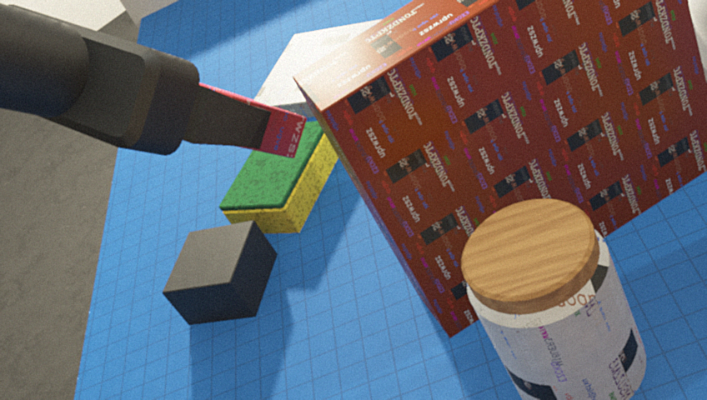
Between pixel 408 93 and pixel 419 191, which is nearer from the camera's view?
pixel 408 93

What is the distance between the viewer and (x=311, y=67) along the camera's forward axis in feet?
1.753

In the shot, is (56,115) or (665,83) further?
(665,83)

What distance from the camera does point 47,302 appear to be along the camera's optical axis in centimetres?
236.1

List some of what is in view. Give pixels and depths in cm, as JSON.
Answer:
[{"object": "jar", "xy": [554, 303], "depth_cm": 46.2}, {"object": "sponge", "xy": [281, 185], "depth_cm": 76.6}]

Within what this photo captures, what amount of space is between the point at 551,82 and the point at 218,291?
30.8cm

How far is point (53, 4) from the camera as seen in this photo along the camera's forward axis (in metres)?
3.504

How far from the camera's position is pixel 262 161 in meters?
0.806

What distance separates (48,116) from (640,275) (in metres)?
0.374

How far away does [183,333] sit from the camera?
740 mm

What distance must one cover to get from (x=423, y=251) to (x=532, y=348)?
4.37 inches

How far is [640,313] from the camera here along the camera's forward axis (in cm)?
56.5

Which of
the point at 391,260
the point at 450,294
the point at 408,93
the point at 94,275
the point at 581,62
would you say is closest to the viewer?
the point at 408,93

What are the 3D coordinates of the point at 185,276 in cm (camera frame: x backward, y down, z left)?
(-72.0, 6.0, 13.3)

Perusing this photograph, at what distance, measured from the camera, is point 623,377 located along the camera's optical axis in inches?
20.01

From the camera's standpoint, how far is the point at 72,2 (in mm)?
3538

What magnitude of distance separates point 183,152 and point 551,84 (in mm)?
507

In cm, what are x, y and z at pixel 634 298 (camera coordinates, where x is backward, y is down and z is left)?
(-57.5, 6.2, -17.8)
